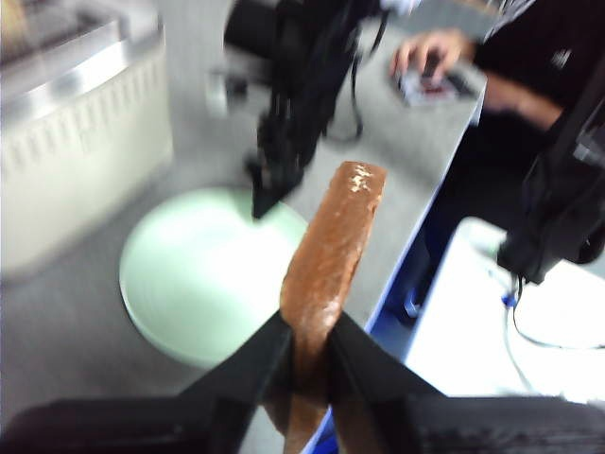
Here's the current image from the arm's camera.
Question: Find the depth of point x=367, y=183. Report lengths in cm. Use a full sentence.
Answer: Along the camera's viewing axis, point x=367, y=183 is 13 cm out.

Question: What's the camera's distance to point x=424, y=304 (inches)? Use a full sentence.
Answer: The camera sees point x=424, y=304 at a depth of 19 in.

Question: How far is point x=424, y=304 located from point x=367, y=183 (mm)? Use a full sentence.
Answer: A straight line from point x=424, y=304 to point x=367, y=183 would be 385 mm long.

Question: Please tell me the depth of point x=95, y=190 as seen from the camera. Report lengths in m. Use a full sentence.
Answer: Point x=95, y=190 sits 0.41 m from the camera.

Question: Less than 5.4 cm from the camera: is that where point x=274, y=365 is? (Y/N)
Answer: N

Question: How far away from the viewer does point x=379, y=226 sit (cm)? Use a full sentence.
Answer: The camera sees point x=379, y=226 at a depth of 53 cm.

